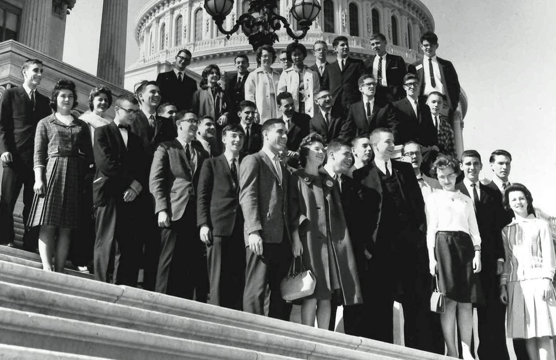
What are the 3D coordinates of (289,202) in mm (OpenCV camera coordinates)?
(104, 205, 6555)

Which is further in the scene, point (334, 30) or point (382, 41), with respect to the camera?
point (334, 30)

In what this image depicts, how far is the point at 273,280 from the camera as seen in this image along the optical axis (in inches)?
244

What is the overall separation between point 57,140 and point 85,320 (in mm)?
2801

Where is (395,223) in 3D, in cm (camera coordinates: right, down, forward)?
(117, 44, 711)

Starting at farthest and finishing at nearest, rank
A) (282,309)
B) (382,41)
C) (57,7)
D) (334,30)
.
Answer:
(334,30), (57,7), (382,41), (282,309)

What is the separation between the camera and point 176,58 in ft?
36.3

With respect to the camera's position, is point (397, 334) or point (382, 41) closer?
point (397, 334)

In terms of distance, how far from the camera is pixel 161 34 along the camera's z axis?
6875 cm

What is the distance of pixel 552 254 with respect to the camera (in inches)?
291

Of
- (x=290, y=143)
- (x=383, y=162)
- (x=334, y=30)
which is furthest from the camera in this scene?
(x=334, y=30)

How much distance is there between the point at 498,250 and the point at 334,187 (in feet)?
7.05

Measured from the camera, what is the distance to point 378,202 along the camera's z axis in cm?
708

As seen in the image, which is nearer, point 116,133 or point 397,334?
point 116,133

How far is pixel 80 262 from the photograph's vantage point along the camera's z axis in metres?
6.78

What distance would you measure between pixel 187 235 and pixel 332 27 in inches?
2305

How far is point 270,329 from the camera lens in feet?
17.2

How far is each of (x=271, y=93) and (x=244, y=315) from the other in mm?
6329

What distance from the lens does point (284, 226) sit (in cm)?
636

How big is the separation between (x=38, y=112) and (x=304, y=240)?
307 cm

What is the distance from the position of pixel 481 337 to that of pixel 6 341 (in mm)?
5488

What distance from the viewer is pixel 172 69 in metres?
11.5

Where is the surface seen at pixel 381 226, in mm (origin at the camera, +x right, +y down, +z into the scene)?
(1017, 459, 7031)
